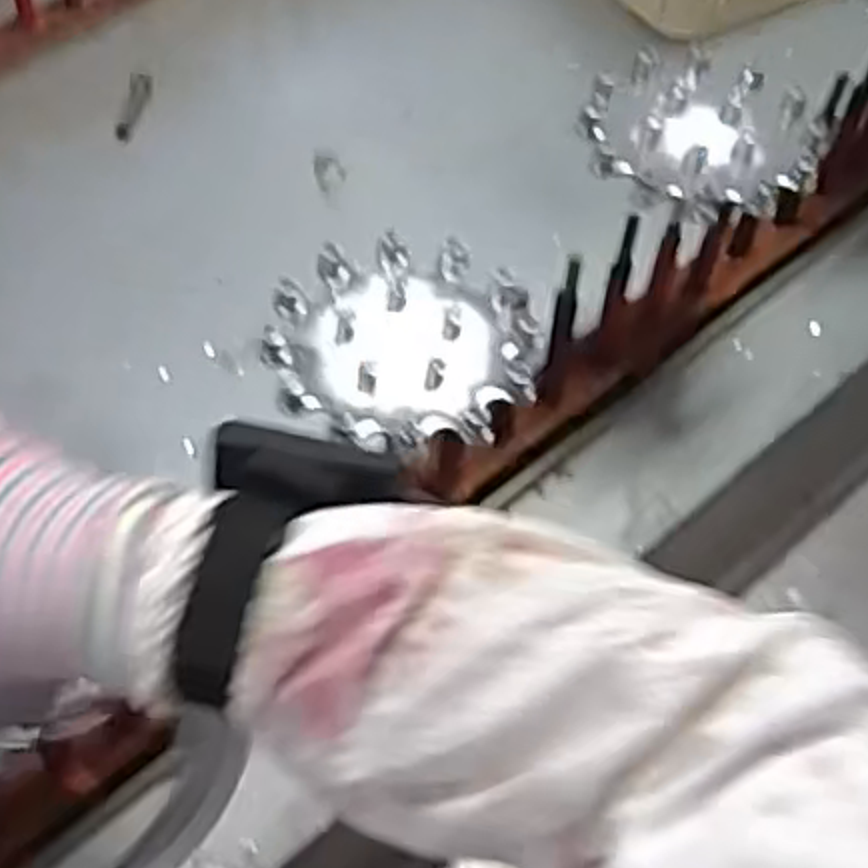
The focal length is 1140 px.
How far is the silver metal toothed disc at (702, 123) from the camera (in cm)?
71.0
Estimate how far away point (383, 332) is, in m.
0.609
